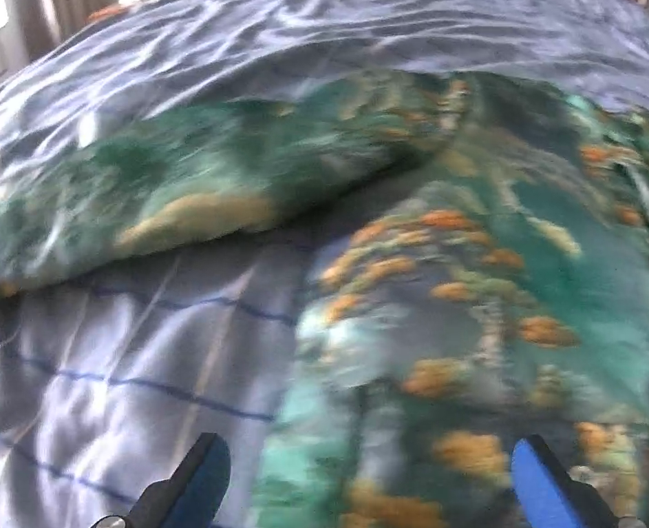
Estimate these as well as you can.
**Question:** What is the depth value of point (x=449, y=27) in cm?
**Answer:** 62.2 centimeters

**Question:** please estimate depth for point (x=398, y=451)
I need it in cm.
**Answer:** 13.1 centimeters

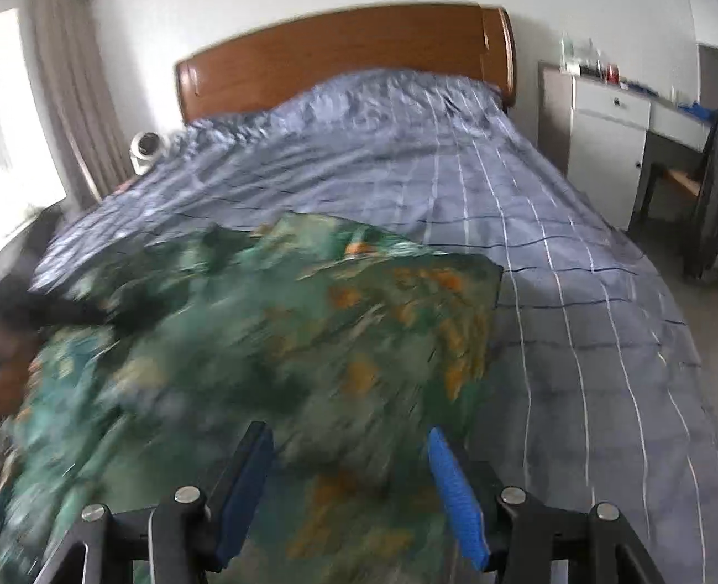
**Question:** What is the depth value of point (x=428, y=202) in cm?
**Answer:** 51.2 centimeters

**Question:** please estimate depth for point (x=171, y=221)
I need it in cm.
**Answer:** 60.9 centimeters

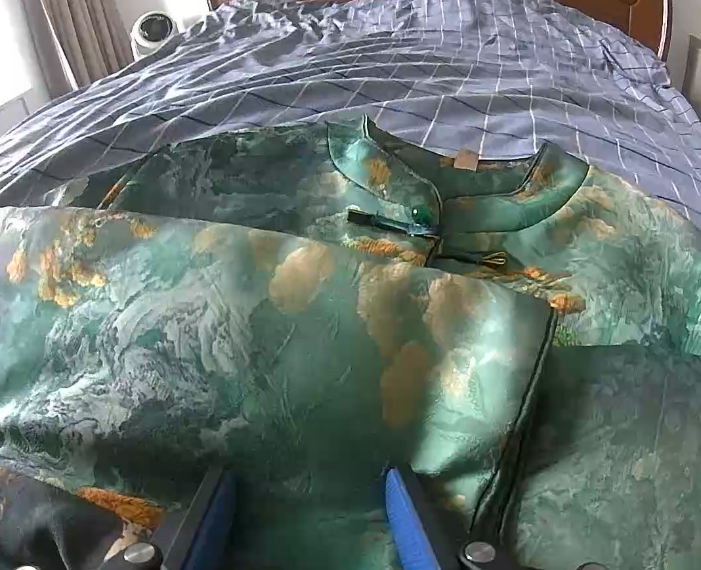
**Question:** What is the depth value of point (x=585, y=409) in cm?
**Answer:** 12.1 centimeters

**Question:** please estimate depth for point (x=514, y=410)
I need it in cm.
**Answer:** 10.9 centimeters

